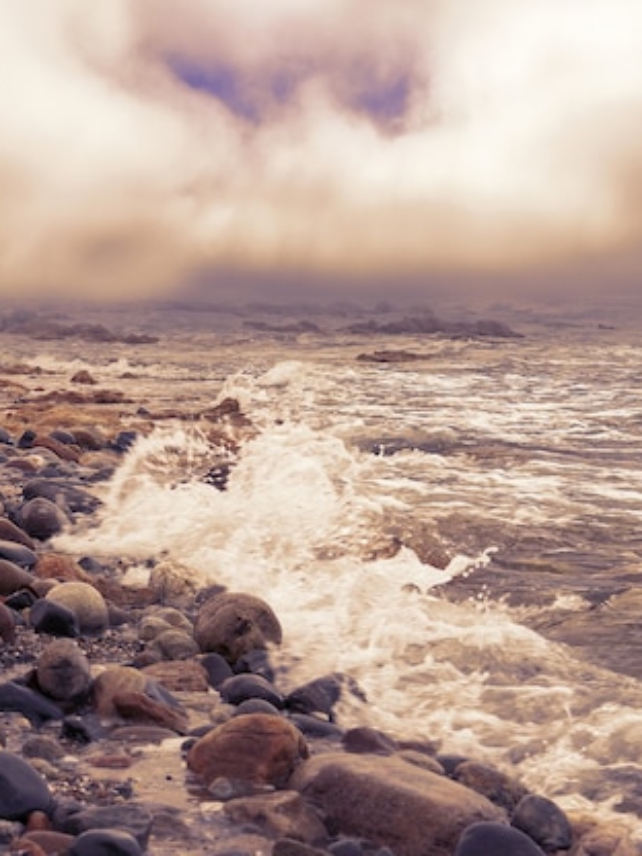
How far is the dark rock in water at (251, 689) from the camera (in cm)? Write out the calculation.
Opposite edges: (218, 691), (281, 694)
Real size ≈ 28.3 cm
Apparent size = √((281 - 218)² + (694 - 691)²) = 63 px
Focal length ≈ 1080 px
Distance from the camera = focal length · real size / apparent size = 1080 · 28.3 / 63 = 485.1 cm
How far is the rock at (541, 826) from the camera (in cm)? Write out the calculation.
Opposite edges: (517, 801), (572, 844)
Real size ≈ 23.8 cm
Apparent size = √((572 - 517)² + (844 - 801)²) = 70 px
Distance from the camera = focal length · real size / apparent size = 1080 · 23.8 / 70 = 367.2 cm
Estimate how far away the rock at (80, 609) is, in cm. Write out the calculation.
Opposite edges: (57, 584), (105, 630)
Real size ≈ 35.1 cm
Apparent size = √((105 - 57)² + (630 - 584)²) = 66 px
Distance from the camera = focal length · real size / apparent size = 1080 · 35.1 / 66 = 574.4 cm
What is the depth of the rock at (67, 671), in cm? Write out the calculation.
Opposite edges: (63, 639), (63, 703)
Real size ≈ 26.8 cm
Apparent size = 703 - 639 = 64 px
Distance from the camera = focal length · real size / apparent size = 1080 · 26.8 / 64 = 452.2 cm
